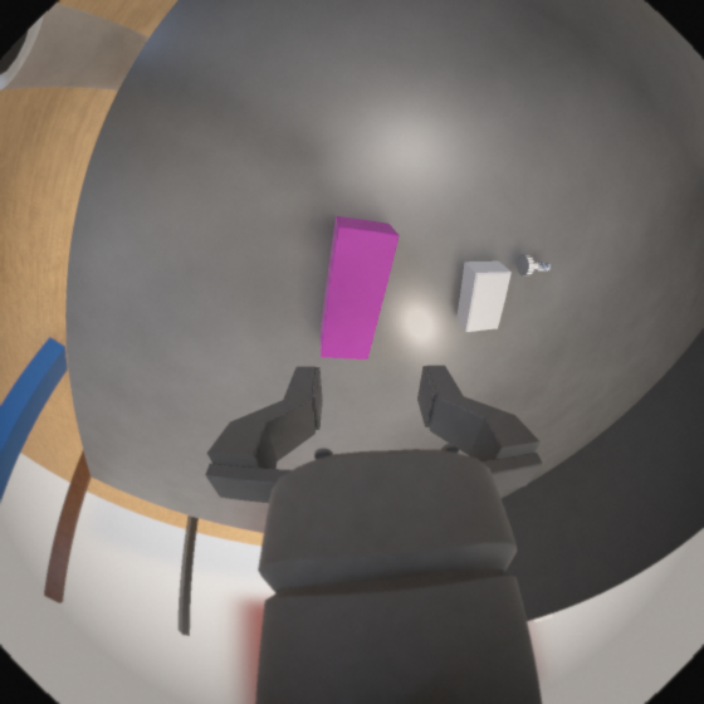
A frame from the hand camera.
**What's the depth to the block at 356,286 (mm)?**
186 millimeters.

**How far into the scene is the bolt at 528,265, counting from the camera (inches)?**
7.8 inches.

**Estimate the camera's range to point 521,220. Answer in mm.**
188 millimeters.

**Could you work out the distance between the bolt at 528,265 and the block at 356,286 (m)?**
0.147 meters.

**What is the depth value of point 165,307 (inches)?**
8.2 inches.

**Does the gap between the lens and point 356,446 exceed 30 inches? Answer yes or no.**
No.

